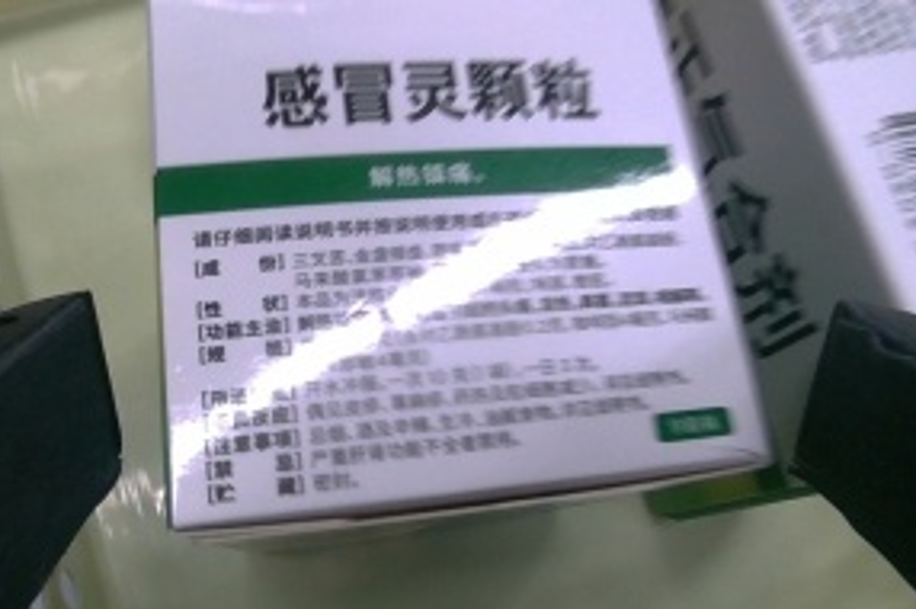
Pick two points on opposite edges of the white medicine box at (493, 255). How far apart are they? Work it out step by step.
Physical size ≈ 7.5 cm
Endpoints: (160, 270), (714, 246)
Size in the image = sqrt((714 - 160)^2 + (270 - 246)^2) = 555 px
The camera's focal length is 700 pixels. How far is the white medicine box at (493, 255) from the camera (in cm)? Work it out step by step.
Depth = focal length * physical size / size in the image = 700 * 7.5 / 555 = 9.5 cm
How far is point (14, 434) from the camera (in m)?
0.068
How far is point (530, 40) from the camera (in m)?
0.102
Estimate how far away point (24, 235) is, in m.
0.178
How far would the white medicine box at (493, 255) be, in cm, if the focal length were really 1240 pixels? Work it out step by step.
Depth = focal length * physical size / size in the image = 1240 * 7.5 / 555 = 16.8 cm
